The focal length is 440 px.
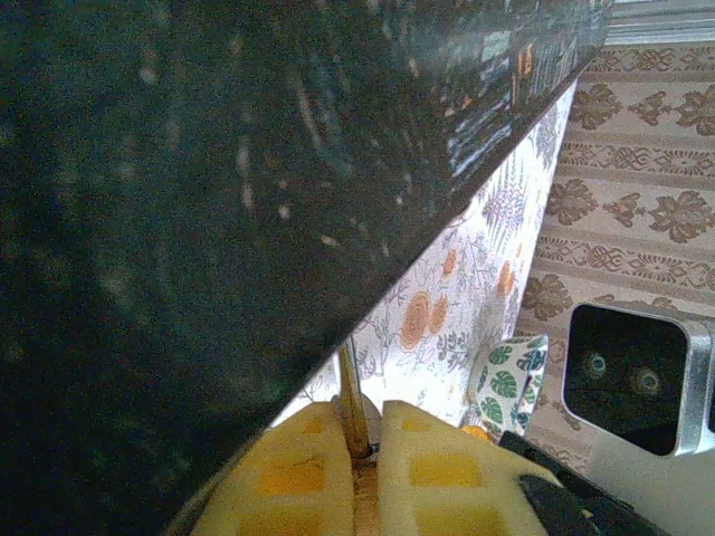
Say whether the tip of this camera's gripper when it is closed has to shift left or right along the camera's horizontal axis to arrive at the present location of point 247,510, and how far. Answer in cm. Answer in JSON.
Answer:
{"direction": "left", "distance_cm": 1.7}

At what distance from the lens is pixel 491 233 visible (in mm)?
386

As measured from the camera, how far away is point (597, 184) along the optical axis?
60.5cm

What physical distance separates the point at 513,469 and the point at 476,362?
0.390m

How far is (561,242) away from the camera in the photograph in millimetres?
617

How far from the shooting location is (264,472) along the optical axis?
6.9cm

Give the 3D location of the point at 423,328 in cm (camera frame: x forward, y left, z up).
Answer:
(29.6, -4.2, -4.1)

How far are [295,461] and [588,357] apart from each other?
0.402 ft

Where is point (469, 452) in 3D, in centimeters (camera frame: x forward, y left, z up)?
(7.1, -1.8, -3.0)

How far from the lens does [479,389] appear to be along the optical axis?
1.361 ft

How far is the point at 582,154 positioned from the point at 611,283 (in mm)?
189

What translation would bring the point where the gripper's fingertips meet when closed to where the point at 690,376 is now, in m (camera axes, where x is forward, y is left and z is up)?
(0.027, -0.090, 0.004)

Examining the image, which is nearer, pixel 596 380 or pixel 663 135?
pixel 596 380

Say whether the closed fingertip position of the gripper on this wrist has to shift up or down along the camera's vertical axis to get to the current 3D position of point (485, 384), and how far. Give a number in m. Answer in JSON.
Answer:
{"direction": "down", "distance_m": 0.075}

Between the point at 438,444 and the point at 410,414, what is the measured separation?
0.040 feet

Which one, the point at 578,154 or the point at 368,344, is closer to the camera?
the point at 368,344

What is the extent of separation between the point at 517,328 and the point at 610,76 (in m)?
0.386

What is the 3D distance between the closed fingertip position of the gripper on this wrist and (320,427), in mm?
16

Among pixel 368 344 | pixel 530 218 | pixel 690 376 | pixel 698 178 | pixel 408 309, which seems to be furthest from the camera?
pixel 698 178

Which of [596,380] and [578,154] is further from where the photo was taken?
[578,154]

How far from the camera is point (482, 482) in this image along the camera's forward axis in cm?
6.6

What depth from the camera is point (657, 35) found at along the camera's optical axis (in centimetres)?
58.1

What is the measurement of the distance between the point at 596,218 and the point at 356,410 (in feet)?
2.014

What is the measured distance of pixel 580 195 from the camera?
24.18 inches

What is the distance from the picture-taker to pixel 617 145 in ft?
1.968

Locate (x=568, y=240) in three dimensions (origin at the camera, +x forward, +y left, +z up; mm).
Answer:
(614, -293, 40)

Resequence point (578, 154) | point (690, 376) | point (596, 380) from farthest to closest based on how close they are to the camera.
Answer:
point (578, 154) → point (596, 380) → point (690, 376)
